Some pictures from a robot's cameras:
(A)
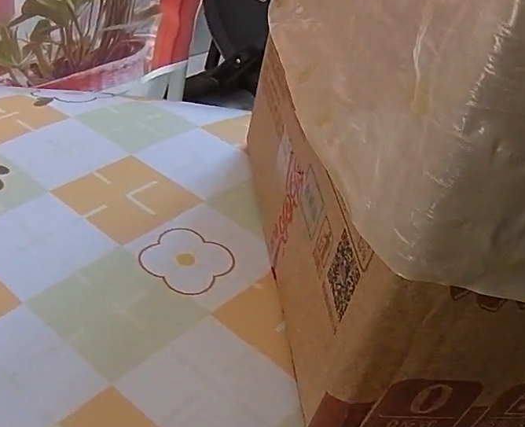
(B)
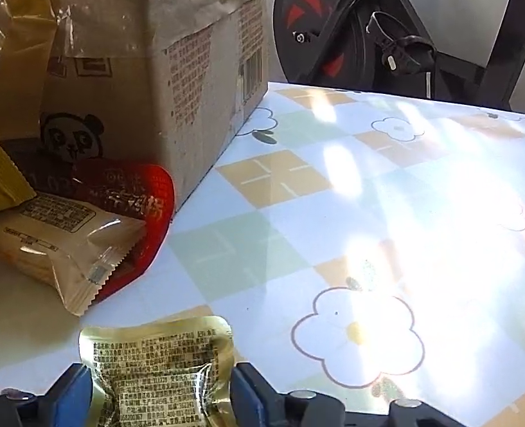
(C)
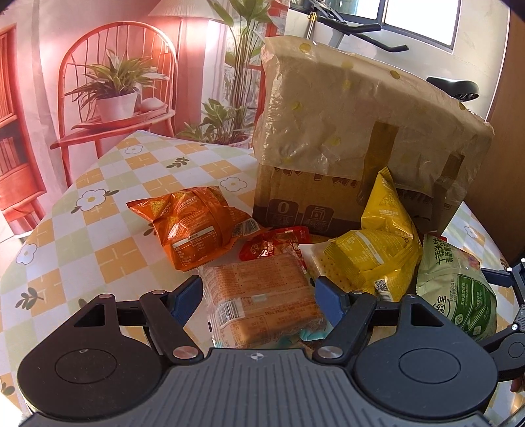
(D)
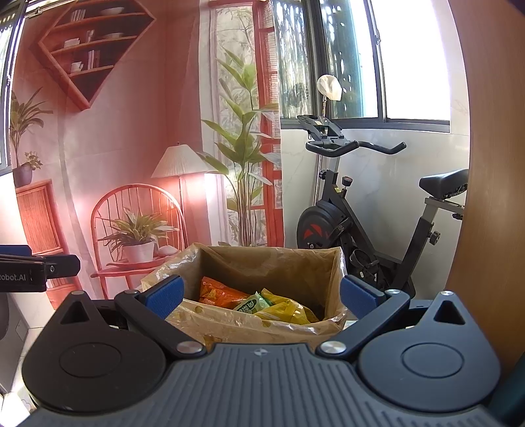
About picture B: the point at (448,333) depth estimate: 19.6 centimetres
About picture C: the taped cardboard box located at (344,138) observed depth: 22.4 centimetres
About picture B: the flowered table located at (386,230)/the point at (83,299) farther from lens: The flowered table located at (386,230)
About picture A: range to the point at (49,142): 31.7 centimetres
